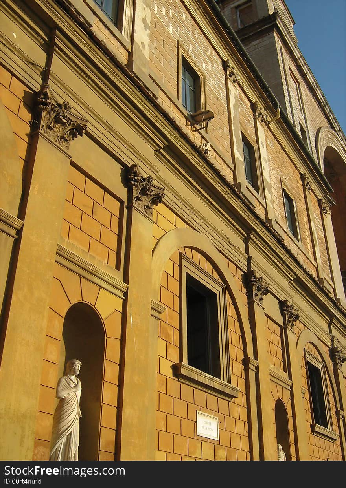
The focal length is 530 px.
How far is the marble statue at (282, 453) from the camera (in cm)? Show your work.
Edge pixels: (279, 444), (281, 460)
Actual size ≈ 34.8 cm
Size in pixels = sqrt((281 - 279)^2 + (460 - 444)^2) = 16 px
Depth = focal length * actual size / size in pixels = 530 * 34.8 / 16 = 1152.8 cm
